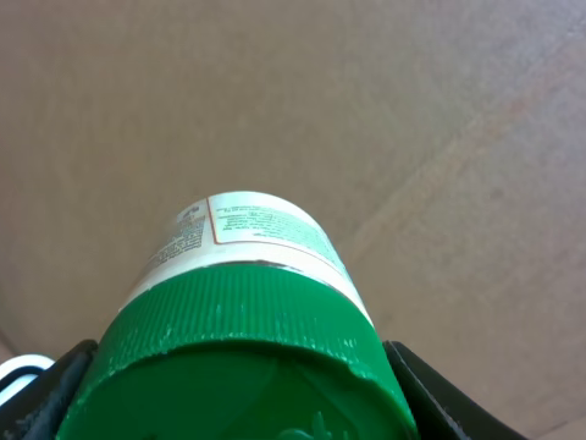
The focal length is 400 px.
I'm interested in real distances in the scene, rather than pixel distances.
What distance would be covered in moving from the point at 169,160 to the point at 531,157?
0.190 meters

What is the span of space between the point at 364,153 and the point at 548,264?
0.321 ft

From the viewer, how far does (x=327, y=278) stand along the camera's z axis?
8.7 centimetres

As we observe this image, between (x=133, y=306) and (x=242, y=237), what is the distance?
27 mm

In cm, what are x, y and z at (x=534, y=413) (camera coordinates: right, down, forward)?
(12.0, 9.7, 21.0)

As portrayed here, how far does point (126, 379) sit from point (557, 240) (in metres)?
0.194

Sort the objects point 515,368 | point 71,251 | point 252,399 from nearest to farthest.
point 252,399 → point 515,368 → point 71,251

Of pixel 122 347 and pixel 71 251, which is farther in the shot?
pixel 71 251

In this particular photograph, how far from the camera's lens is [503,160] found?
18.8cm

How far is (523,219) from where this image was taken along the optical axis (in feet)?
0.627

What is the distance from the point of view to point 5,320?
32.4 cm

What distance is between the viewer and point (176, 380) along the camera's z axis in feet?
0.197

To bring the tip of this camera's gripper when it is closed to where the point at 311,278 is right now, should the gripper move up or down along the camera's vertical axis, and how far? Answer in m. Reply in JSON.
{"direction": "up", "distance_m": 0.023}

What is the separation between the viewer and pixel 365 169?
0.206 m

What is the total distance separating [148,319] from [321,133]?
0.160 m

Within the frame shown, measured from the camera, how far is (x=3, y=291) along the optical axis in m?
0.320

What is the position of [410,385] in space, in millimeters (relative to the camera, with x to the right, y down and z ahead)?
(22, 32, 78)

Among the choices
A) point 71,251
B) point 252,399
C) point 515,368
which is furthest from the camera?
point 71,251

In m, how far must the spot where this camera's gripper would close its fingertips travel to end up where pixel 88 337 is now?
0.260

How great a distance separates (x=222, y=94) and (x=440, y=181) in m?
0.123

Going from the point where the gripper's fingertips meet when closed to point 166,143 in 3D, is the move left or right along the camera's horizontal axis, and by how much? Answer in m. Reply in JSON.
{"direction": "left", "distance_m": 0.068}

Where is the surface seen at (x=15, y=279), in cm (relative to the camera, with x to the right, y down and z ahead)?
(-23.5, 5.0, 31.1)

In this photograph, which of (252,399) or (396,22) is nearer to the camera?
(252,399)

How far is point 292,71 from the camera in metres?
0.206

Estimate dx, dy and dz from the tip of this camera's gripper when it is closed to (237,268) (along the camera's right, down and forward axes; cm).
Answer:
(-0.1, -2.5, -1.7)

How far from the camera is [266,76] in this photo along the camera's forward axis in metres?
0.211

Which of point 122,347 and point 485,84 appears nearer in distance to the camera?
point 122,347
